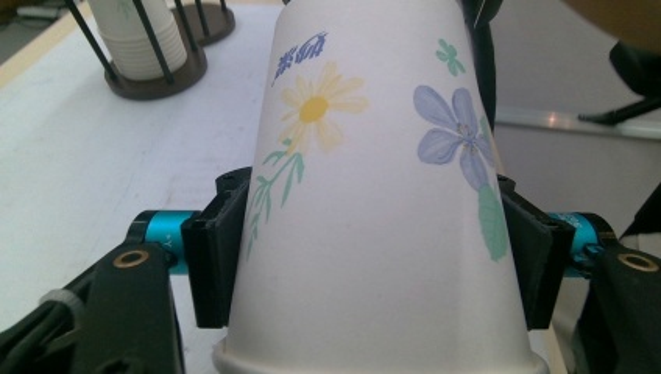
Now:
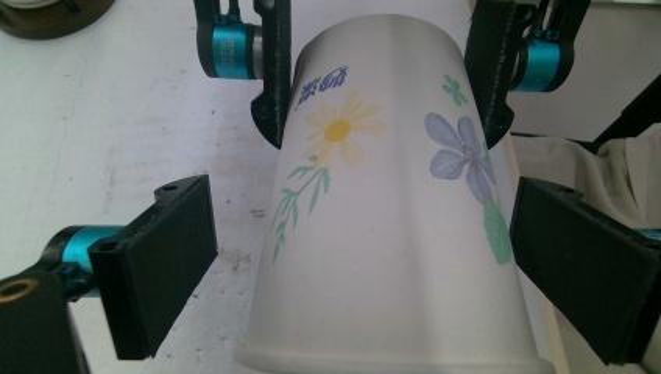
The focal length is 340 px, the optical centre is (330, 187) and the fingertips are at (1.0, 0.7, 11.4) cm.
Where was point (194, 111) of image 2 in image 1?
[242, 157]
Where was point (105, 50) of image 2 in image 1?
[184, 110]
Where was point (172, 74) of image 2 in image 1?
[232, 129]
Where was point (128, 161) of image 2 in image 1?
[185, 187]
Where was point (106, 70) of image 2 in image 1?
[182, 123]
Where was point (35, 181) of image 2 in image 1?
[108, 195]
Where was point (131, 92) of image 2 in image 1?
[198, 139]
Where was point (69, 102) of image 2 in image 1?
[149, 142]
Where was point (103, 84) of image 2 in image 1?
[178, 132]
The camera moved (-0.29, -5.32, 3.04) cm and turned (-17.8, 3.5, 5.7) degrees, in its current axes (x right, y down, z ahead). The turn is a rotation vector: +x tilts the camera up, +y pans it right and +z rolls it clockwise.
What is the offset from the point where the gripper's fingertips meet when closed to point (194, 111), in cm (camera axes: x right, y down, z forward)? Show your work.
Same point in image 1: (242, 157)
Lens distortion: small
With the camera's turn undone = (242, 157) rotated by (17.8, -3.5, -5.7) degrees = (203, 54)
Shift in y = 54 - 111 = -57 px
Pixels from centre = 54 - 187 = -133 px
Depth = (focal length · move down - pixels from centre · move ahead) / shift = (340 · (-5.32) - (-133) · 3.04) / (-57) = (-1808.8 - (-404.32)) / (-57) = -1404.48 / (-57) = 24.6 cm
Right of the camera = (x - centre x) · depth / focal length = (194 - 330) · 24.6 / 340 = -9.8 cm
Down from the camera = (y - centre y) · depth / focal length = (111 - 187) · 24.6 / 340 = -5.5 cm
Offset = (right, down, depth) - fingertips = (-9.8, -5.5, 24.6) - (1.0, 0.7, 11.4) = (-10.8, -6.2, 13.2) cm
Between the fingers? no
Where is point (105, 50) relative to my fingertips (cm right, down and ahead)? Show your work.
Same point in image 1: (184, 110)
Lens distortion: small
With the camera's turn undone = (184, 110) rotated by (17.8, -3.5, -5.7) degrees = (124, 1)
Shift in y = 1 - 50 = -49 px
Pixels from centre = 1 - 187 = -186 px
Depth = (focal length · move down - pixels from centre · move ahead) / shift = (340 · (-5.32) - (-186) · 3.04) / (-49) = (-1808.8 - (-565.44)) / (-49) = -1243.36 / (-49) = 25.4 cm
Right of the camera ≈ -17.1 cm
Down from the camera ≈ -10.3 cm
Offset = (right, down, depth) - fingertips = (-17.1, -10.3, 25.4) - (1.0, 0.7, 11.4) = (-18.1, -11.0, 14.0) cm
Between the fingers? no
